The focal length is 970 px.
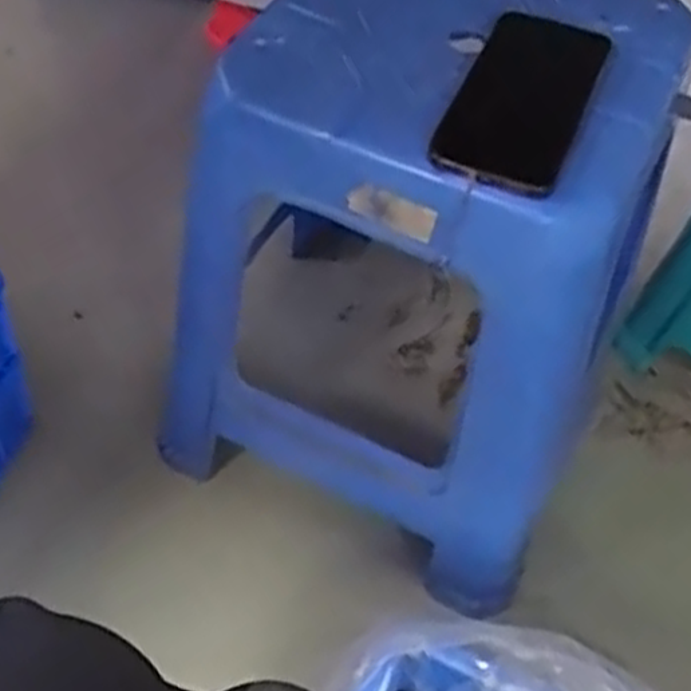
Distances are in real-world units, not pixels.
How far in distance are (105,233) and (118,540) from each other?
326 mm

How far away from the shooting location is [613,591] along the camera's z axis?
2.876ft

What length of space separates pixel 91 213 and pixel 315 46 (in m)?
0.45

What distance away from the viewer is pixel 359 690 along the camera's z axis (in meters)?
0.70

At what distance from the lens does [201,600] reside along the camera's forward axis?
840 mm

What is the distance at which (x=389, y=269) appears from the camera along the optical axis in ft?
3.47

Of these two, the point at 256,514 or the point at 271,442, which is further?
the point at 256,514

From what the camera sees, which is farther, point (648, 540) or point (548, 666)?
point (648, 540)

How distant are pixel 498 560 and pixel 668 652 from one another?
17.7cm

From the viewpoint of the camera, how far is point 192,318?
72.3 centimetres

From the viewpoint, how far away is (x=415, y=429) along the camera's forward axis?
3.346 feet

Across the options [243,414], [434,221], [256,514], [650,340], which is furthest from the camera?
[650,340]

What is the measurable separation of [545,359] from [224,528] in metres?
0.36

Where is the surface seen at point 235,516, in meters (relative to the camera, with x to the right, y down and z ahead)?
(-0.099, 0.152, 0.870)

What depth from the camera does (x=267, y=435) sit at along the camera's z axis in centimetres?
78.3

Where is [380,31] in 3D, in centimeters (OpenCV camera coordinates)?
(2.3, -20.6, 63.1)

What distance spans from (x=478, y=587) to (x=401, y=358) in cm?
26.4

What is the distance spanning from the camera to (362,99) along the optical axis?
0.59 meters

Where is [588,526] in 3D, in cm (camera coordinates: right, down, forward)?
(21.9, 16.4, 90.2)

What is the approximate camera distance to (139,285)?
1.00m

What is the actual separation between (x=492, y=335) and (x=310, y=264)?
17.83 inches

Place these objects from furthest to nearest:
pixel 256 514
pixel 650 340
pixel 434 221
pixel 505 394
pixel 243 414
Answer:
pixel 650 340 → pixel 256 514 → pixel 243 414 → pixel 505 394 → pixel 434 221

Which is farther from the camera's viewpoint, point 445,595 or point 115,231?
point 115,231
